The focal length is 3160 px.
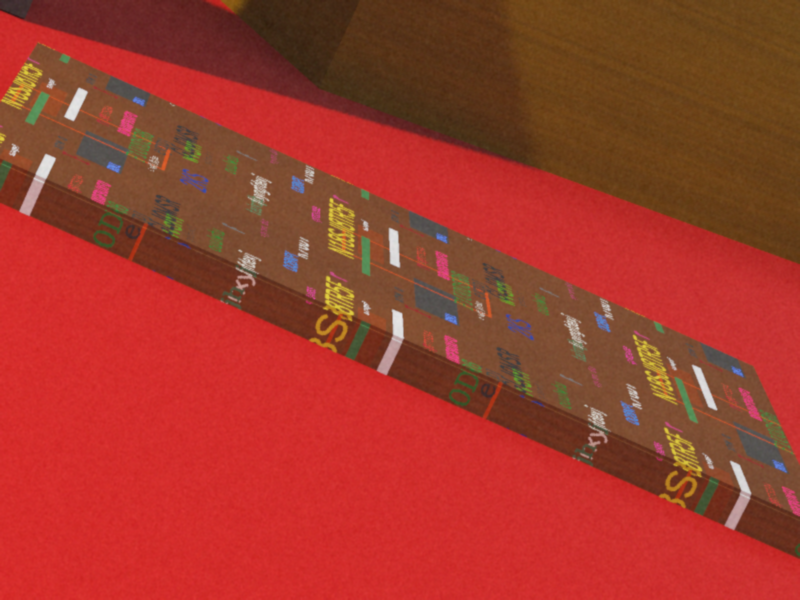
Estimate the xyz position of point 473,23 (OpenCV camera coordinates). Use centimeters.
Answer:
(2.7, -10.2, 116.3)

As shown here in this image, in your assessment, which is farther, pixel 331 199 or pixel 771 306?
pixel 771 306

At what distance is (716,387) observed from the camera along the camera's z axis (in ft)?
3.00

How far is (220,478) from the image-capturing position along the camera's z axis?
65.6 cm

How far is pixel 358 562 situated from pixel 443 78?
0.54 meters

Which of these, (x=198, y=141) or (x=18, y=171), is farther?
(x=198, y=141)

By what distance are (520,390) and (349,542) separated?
0.16 m

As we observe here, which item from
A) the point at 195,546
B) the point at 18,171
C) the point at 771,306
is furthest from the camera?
the point at 771,306

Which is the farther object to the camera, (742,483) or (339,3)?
(339,3)

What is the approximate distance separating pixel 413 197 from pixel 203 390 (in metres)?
0.33

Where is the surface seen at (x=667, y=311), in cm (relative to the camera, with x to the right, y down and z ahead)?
(8.9, 0.4, 104.7)

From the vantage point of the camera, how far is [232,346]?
2.490 feet

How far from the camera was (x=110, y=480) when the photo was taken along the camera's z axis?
2.044ft

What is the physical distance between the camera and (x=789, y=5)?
121.5cm

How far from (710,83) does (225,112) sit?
25.8 cm

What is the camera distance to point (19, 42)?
984 mm

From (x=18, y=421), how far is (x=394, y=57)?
1.774 feet

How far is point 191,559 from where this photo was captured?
60.1 cm

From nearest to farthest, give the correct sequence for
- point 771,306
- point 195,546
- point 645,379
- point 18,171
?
point 195,546 → point 18,171 → point 645,379 → point 771,306

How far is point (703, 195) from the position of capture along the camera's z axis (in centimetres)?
123.4

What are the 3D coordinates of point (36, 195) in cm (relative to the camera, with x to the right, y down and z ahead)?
(-9.1, -2.6, 78.7)

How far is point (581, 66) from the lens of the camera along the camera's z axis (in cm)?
118.9
